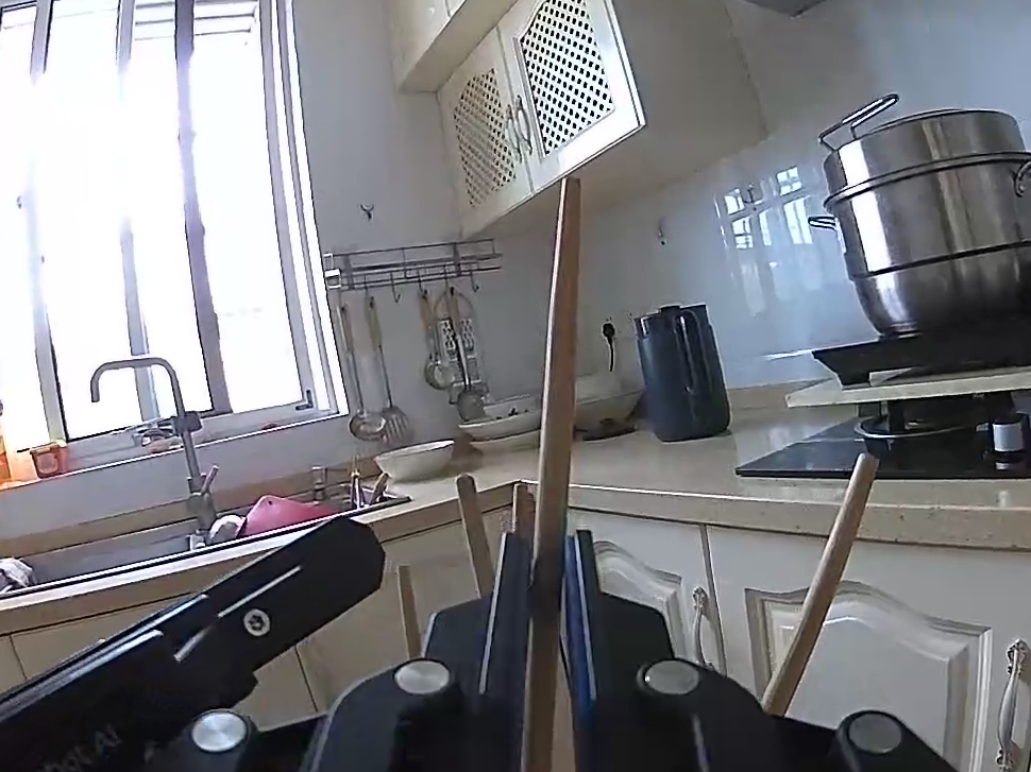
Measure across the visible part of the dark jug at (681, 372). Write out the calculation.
Real size ≈ 13.2 cm
Opposite edges: (645, 378), (720, 366)
Apparent size = √((720 − 645)² + (378 − 366)²) = 76 px
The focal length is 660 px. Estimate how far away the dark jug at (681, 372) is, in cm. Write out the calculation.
Depth = focal length × real size ÷ apparent size = 660 × 13.2 ÷ 76 = 114.6 cm
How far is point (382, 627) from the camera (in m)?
0.913
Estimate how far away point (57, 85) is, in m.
1.224
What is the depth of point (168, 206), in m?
1.388
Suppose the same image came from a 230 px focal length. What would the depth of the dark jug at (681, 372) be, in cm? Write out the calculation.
Depth = focal length × real size ÷ apparent size = 230 × 13.2 ÷ 76 = 39.9 cm
